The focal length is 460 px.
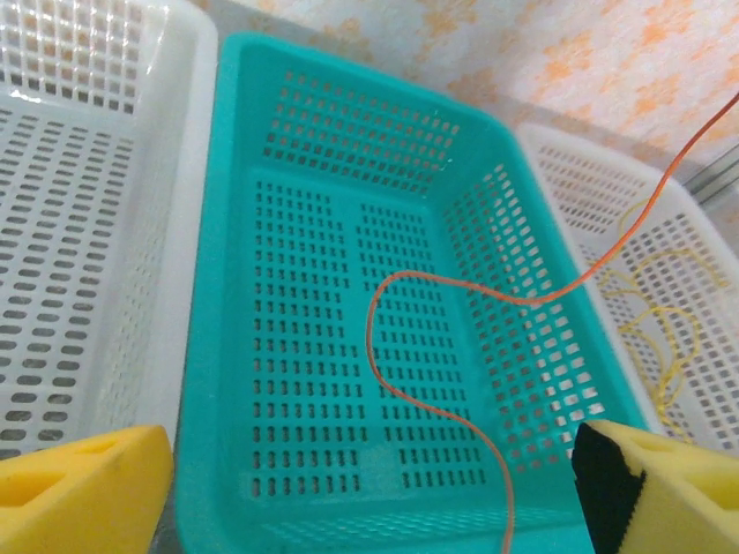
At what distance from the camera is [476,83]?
1.466 ft

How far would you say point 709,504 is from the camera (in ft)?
0.20

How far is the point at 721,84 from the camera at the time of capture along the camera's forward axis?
1.660ft

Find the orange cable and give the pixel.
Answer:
(368, 337)

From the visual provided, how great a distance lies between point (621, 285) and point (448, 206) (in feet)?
0.85

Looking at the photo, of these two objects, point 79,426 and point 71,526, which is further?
point 79,426

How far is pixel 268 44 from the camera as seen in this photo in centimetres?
33.2

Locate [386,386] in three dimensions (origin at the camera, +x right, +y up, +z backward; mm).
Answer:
(16, -77, -326)

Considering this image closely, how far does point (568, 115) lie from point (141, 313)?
486 mm

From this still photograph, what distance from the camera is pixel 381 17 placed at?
0.38 metres

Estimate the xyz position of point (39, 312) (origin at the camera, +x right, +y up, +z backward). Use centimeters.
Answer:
(-18.7, -2.0, -25.9)

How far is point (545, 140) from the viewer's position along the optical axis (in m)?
0.46

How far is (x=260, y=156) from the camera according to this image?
1.282ft

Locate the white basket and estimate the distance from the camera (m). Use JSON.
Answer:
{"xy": [601, 208], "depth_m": 0.541}

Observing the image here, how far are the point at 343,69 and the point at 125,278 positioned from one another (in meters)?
0.23

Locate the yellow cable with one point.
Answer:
[659,336]

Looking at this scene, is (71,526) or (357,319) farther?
(357,319)

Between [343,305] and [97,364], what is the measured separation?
6.71 inches

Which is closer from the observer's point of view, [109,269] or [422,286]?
[109,269]

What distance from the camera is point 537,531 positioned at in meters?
0.20
